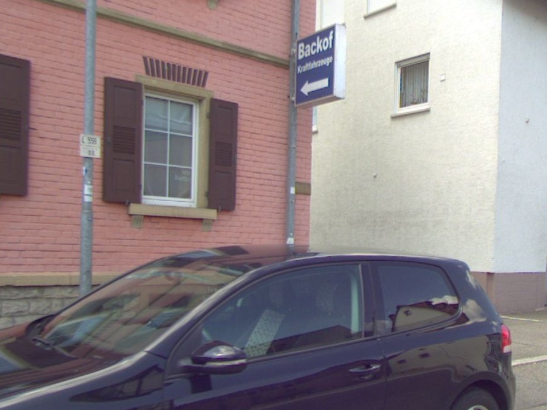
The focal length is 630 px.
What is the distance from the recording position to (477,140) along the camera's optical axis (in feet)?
45.1

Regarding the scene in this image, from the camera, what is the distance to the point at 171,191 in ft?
30.2

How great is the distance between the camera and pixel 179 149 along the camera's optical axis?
9.30m

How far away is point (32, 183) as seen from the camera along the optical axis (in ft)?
25.9

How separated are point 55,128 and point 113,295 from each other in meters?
4.50

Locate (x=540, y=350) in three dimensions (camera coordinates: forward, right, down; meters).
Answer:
(8.32, 3.73, 1.96)

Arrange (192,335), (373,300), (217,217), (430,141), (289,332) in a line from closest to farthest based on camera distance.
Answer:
1. (373,300)
2. (289,332)
3. (192,335)
4. (217,217)
5. (430,141)

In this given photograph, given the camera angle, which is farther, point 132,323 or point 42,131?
point 42,131

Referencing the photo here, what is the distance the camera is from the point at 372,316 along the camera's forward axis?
350 cm

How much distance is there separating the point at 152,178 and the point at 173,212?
0.61 m

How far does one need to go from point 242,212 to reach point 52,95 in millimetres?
3026

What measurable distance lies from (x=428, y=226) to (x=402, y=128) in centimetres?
256

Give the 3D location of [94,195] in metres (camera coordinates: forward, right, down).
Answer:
(8.33, -2.25, -0.09)

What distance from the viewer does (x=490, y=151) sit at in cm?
1342

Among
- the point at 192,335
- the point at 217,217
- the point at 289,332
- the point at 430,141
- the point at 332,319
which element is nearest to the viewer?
the point at 332,319

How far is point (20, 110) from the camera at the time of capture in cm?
779

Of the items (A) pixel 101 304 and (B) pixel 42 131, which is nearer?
(A) pixel 101 304

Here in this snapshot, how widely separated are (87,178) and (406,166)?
30.5 ft

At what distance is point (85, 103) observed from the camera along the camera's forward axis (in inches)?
301

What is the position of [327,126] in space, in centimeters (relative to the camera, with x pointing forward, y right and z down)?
(1826, 160, -218)

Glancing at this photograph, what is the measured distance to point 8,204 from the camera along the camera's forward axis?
774 cm

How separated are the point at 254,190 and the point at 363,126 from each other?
311 inches

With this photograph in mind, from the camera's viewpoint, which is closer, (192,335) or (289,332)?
(289,332)
